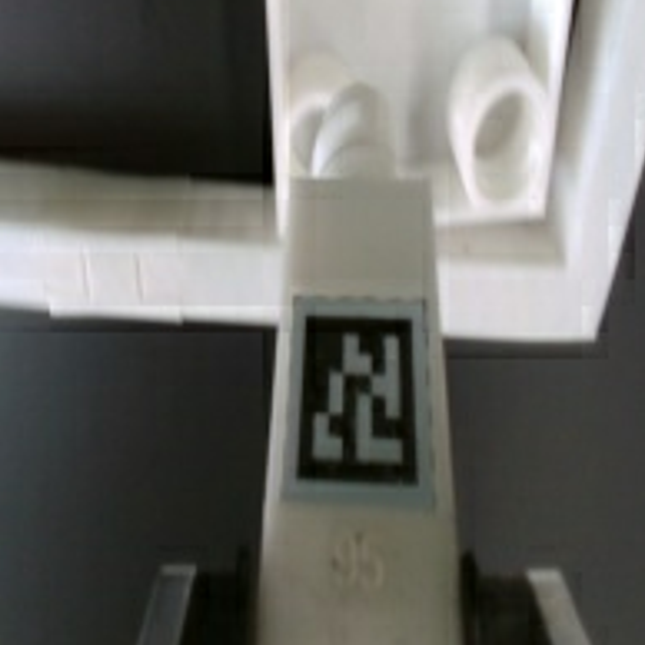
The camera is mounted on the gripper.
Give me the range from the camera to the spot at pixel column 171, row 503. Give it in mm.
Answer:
Estimated at 283 millimetres.
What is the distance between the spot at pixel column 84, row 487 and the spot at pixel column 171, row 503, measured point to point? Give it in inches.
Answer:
My estimate is 1.7 inches.
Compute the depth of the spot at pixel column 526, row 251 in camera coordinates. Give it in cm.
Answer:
Estimated at 21.2 centimetres.
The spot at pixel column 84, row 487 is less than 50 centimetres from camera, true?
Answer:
yep
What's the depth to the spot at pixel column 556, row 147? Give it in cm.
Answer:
I'd estimate 21.8 centimetres.
